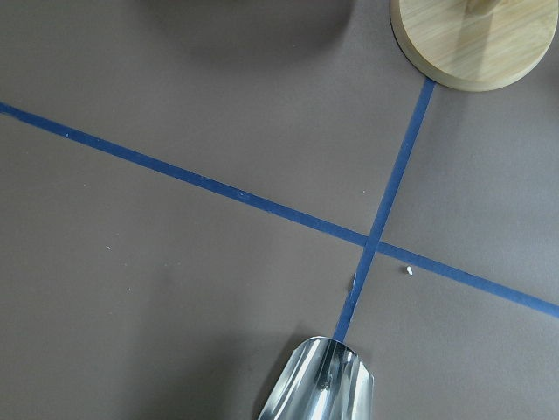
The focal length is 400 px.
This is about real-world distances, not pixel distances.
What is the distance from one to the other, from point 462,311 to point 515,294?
0.166 feet

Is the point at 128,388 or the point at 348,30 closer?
the point at 128,388

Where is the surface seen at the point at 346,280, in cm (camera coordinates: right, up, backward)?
(5.8, -6.3, -35.6)

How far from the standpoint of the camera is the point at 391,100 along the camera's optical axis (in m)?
0.368

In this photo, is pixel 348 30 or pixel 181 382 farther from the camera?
pixel 348 30

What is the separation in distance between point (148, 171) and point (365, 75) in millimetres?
214

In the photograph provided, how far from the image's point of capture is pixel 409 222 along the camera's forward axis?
1.183 feet

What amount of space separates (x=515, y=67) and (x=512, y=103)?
0.102 feet

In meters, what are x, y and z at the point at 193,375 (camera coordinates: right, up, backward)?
(-0.075, -0.144, -0.349)

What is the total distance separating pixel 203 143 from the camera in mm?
362

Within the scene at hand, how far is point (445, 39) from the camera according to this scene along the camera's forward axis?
0.359 metres

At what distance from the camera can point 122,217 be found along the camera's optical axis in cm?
35.7

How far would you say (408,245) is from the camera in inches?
14.14

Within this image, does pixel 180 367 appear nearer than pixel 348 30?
Yes

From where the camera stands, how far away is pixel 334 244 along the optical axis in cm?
35.8

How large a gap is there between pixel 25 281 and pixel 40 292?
16 mm

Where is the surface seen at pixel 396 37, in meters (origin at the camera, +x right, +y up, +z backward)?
(0.106, 0.157, -0.369)

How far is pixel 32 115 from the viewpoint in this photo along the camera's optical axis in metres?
0.361

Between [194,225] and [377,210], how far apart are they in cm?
16.4

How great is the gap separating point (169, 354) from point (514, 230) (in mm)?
324

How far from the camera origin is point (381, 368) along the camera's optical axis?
352 mm
